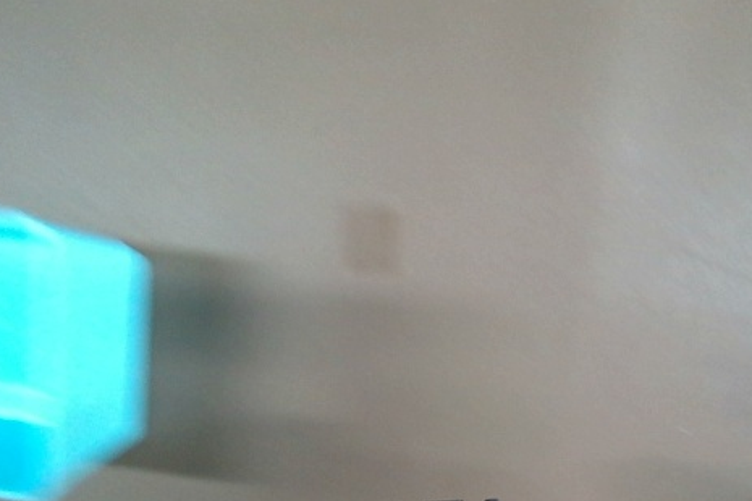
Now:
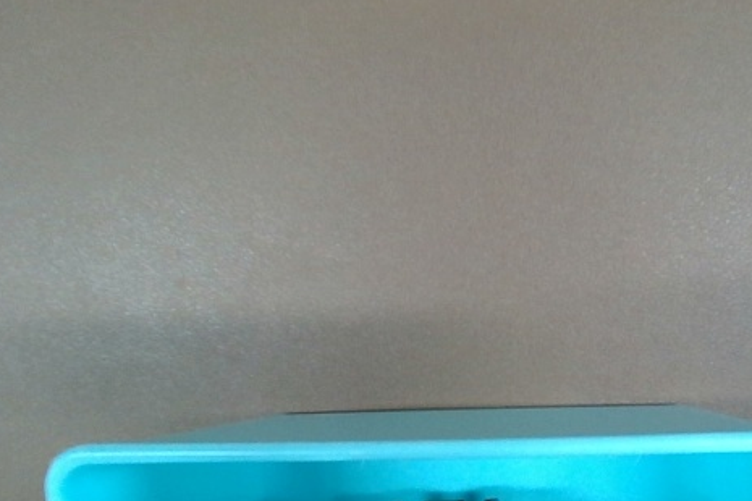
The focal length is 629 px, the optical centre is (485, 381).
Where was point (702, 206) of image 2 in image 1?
[141, 121]
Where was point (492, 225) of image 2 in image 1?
[18, 111]
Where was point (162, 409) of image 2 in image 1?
out of view
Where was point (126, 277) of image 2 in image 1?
out of view
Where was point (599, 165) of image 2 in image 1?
[83, 86]
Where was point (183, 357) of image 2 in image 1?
out of view
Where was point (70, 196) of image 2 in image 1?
out of view
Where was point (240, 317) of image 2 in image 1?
out of view
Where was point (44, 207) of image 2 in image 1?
out of view
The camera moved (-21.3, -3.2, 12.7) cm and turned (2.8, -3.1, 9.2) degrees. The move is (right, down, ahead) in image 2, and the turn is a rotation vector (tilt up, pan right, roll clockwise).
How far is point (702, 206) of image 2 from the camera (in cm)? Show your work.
Same point in image 1: (141, 121)
Lens distortion: small
Without the rotation = (141, 121) rotated by (-2.8, 3.1, -9.2) degrees = (156, 216)
Parallax in x = 156 - 702 = -546 px
Pixels from centre = 156 - 485 = -329 px
Depth = (focal length × move right - pixels from centre × move ahead) / parallax = (629 × (-21.3) - (-329) × 12.7) / (-546) = (-13397.7 - (-4178.3)) / (-546) = -9219.4 / (-546) = 16.9 cm
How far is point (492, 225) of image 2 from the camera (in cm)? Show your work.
Same point in image 1: (18, 111)
Lens distortion: small
Without the rotation = (18, 111) rotated by (-2.8, 3.1, -9.2) degrees = (43, 227)
Parallax in x = 43 - 492 = -449 px
Pixels from centre = 43 - 485 = -442 px
Depth = (focal length × move right - pixels from centre × move ahead) / parallax = (629 × (-21.3) - (-442) × 12.7) / (-449) = (-13397.7 - (-5613.4)) / (-449) = -7784.3 / (-449) = 17.3 cm
